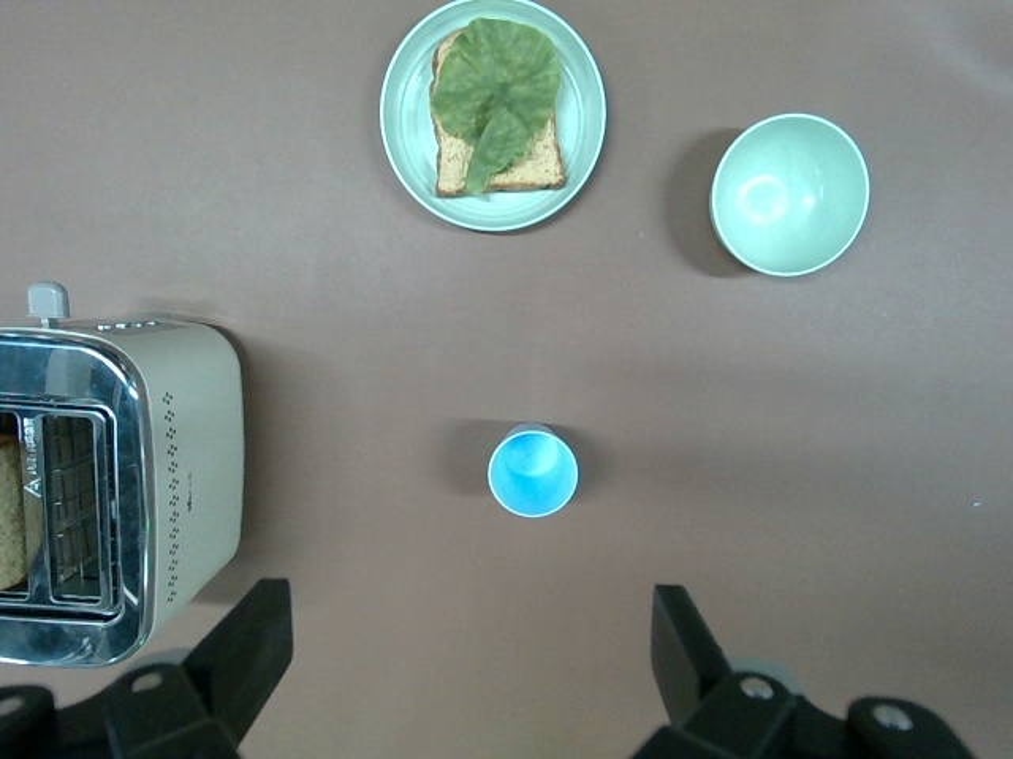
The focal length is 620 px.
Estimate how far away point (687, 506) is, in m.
0.62
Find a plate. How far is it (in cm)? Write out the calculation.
Location: (405, 125)
Opposite edges: (380, 116), (605, 116)
Size in the image = 605 - 380 = 225 px
Real size ≈ 20.1 cm
Depth = focal length × real size / size in the image = 620 × 20.1 / 225 = 55.4 cm
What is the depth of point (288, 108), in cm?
56.1
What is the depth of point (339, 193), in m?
0.57
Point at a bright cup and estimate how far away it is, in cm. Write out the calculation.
Location: (532, 467)
Opposite edges: (501, 504), (562, 442)
Size in the image = √((562 - 501)² + (504 - 442)²) = 87 px
Real size ≈ 8.3 cm
Depth = focal length × real size / size in the image = 620 × 8.3 / 87 = 59.1 cm
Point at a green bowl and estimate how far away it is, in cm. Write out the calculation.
Location: (789, 193)
Opposite edges: (789, 114), (789, 275)
Size in the image = 275 - 114 = 161 px
Real size ≈ 13.7 cm
Depth = focal length × real size / size in the image = 620 × 13.7 / 161 = 52.8 cm
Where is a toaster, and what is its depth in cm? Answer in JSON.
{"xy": [121, 411], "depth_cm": 42.2}
